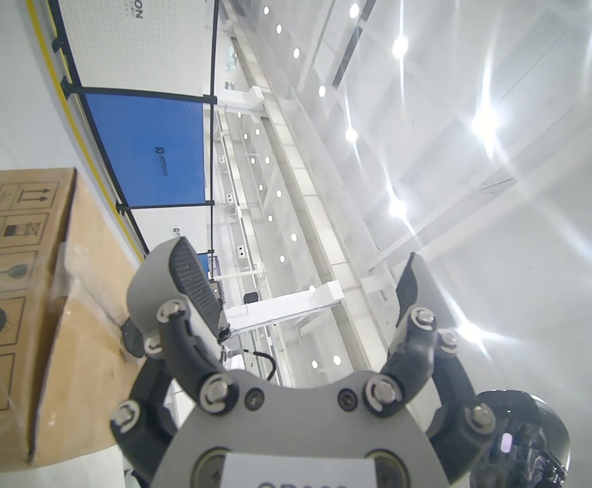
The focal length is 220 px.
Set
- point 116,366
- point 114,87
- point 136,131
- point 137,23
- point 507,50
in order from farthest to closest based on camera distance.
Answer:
point 507,50
point 136,131
point 114,87
point 137,23
point 116,366

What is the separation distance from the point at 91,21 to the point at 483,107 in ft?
16.51

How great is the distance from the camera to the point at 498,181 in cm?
356.8

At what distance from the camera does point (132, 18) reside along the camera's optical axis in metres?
1.36

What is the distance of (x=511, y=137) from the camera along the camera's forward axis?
3.26 m

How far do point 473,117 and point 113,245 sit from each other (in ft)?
16.74

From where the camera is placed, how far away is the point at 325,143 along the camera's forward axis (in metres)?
6.63

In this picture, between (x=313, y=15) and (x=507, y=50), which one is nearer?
(x=507, y=50)

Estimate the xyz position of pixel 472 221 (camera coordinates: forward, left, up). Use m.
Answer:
(3.963, -3.137, 0.417)

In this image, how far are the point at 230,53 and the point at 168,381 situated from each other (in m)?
11.70

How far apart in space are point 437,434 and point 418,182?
5297mm

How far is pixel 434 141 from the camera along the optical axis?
13.645 ft

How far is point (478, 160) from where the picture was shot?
367.5 centimetres

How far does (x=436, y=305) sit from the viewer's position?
0.280 feet

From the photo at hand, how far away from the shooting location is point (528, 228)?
3308mm

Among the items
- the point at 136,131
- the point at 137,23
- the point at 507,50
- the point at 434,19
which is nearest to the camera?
the point at 137,23

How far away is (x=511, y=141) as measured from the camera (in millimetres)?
3275

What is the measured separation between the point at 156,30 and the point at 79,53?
603 millimetres

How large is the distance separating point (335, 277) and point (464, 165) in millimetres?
3673

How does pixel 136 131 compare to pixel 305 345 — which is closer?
pixel 136 131

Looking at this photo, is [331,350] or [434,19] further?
[331,350]

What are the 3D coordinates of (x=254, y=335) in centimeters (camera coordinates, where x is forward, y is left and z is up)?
(701.3, 152.3, -295.4)

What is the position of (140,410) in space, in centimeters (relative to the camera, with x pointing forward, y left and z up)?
(6.4, 5.0, -5.2)
